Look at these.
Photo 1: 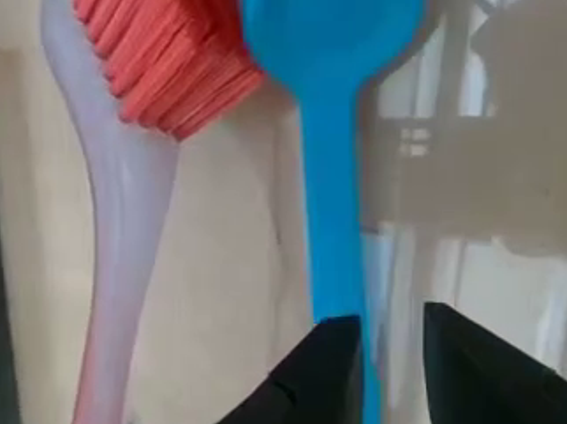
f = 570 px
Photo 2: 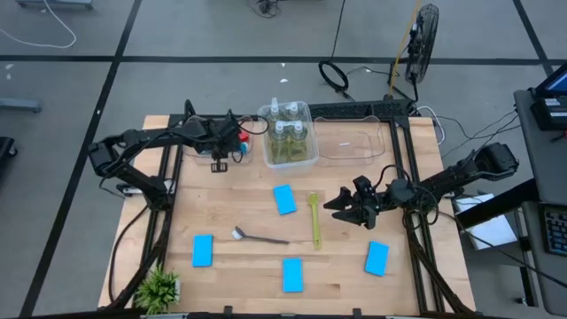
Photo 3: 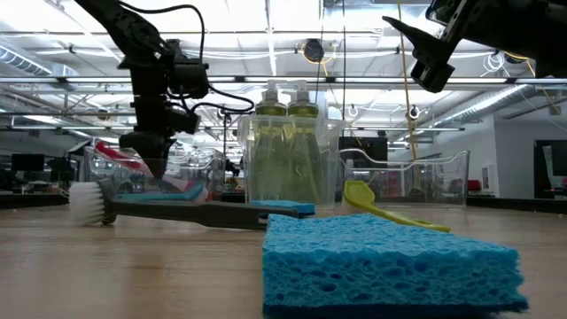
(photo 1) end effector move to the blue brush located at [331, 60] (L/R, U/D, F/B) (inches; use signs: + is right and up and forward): 0, 2, 1
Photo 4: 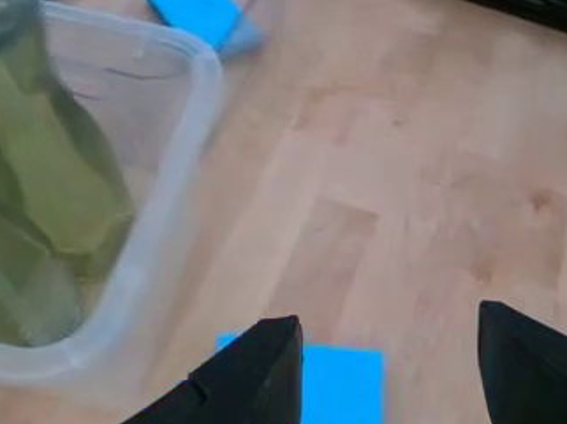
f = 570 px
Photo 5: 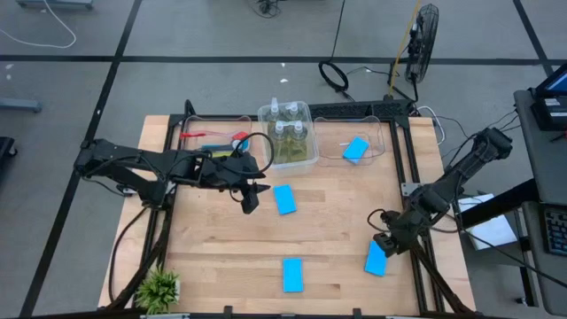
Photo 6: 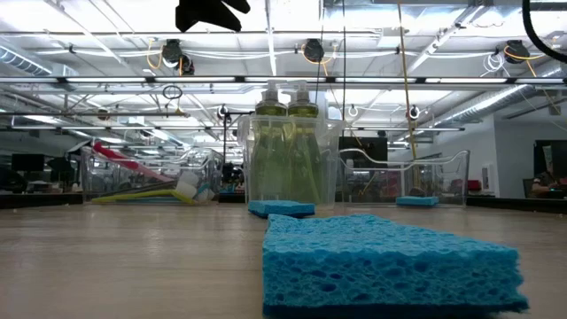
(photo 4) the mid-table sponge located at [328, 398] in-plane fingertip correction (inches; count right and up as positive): -1, -6
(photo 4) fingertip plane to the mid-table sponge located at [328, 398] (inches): 7
